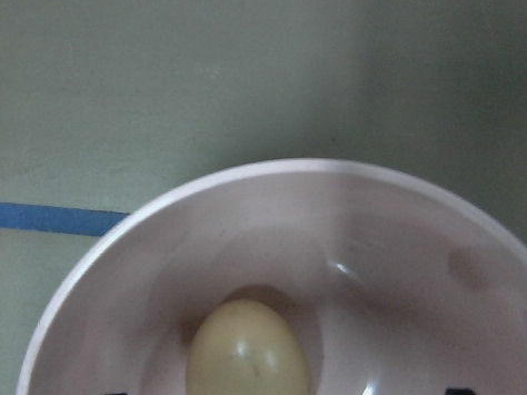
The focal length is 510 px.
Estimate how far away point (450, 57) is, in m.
0.188
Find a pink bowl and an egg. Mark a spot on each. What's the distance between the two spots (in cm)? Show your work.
Pink bowl: at (409, 296), depth ≈ 17.4 cm
Egg: at (248, 383), depth ≈ 16.1 cm
Gap in the image plane ≈ 6.0 cm
Depth gap = 17.4 − 16.1 = 1.3 cm
Distance = √(gap in the image plane² + depth gap²) = √(6.0² + 1.3²) = 6.1 cm
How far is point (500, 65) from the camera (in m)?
0.187
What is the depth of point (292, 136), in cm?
19.2
